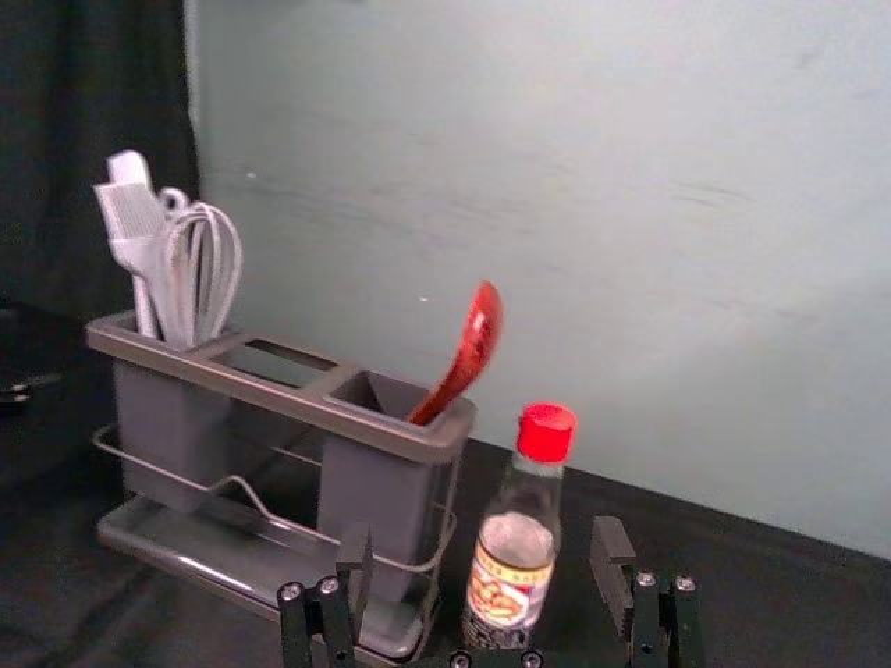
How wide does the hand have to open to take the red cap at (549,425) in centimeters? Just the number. 2.8
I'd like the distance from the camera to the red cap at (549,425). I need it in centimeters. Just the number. 27.9
